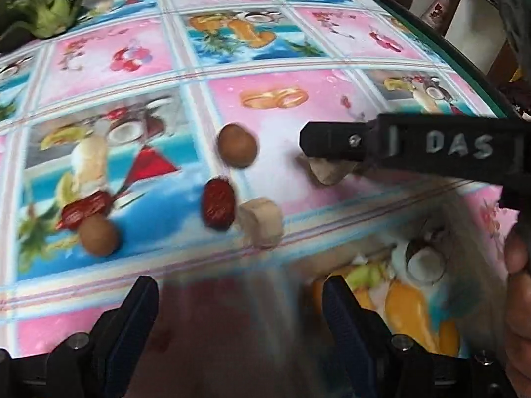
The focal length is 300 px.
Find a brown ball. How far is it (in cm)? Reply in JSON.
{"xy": [99, 236], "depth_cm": 12.8}
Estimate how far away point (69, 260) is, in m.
0.138
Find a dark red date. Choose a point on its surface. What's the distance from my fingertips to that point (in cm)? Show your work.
Where the fingertips would meet: at (238, 284), depth ≈ 13.1 cm
Dark red date: at (218, 204), depth ≈ 14.6 cm
Ahead = object depth − fingertip depth = 14.6 − 13.1 = 1.5 cm
Right of the fingertips ≈ -1.0 cm
Down from the fingertips ≈ -3.5 cm
Distance = √(ahead² + right² + down²) = √(1.5² + (-1.0)² + (-3.5)²) = 3.9 cm
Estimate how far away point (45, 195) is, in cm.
15.7
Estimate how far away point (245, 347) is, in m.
0.123
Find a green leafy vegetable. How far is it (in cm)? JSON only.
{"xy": [45, 3], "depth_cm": 22.2}
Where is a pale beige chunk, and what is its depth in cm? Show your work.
Pixel: (261, 221)
Opposite edges: (253, 199), (268, 249)
Span in pixels = √((268 − 253)² + (249 − 199)²) = 52 px
True span ≈ 2.5 cm
Depth = focal length × true span / span in pixels = 300 × 2.5 / 52 = 14.4 cm
